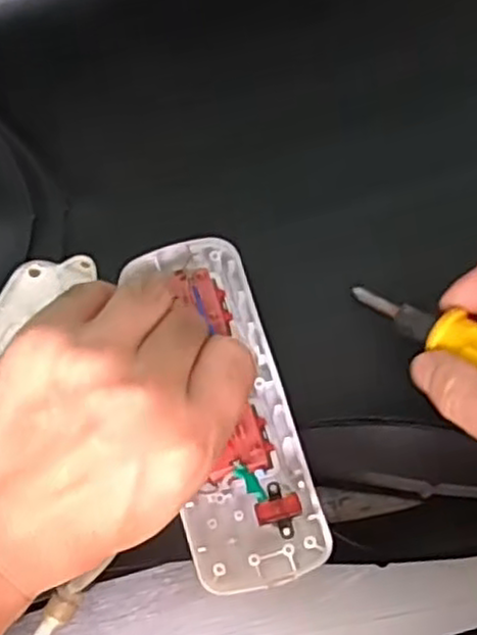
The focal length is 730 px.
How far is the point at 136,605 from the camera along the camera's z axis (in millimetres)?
325

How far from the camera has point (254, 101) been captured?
411 mm

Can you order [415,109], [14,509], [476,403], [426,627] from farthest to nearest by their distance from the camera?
[415,109]
[426,627]
[476,403]
[14,509]

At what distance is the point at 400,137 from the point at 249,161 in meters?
0.077

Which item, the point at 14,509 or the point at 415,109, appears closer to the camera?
the point at 14,509

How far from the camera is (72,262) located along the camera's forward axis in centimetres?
34.6

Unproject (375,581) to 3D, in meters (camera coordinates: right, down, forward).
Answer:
(0.065, 0.124, 0.328)

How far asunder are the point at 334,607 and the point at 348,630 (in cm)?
1.2

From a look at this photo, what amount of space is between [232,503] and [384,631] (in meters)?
0.095

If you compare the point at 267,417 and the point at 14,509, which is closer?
the point at 14,509

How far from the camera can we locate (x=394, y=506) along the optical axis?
1.122 feet

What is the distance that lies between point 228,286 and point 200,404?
12.4 cm

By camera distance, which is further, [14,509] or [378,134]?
[378,134]

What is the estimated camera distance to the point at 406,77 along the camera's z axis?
398 millimetres

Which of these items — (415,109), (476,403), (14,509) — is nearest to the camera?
(14,509)

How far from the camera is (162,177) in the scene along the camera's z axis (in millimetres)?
391

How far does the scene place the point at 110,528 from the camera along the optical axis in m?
0.229

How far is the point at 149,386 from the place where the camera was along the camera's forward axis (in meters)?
0.228

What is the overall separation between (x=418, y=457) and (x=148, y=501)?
0.473 feet

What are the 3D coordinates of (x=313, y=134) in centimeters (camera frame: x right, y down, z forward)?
(3.9, -9.3, 39.9)

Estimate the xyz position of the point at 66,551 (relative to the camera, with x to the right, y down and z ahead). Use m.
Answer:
(-0.056, 0.076, 0.227)

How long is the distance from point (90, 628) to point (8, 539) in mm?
129

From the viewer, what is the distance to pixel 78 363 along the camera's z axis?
22.9 cm
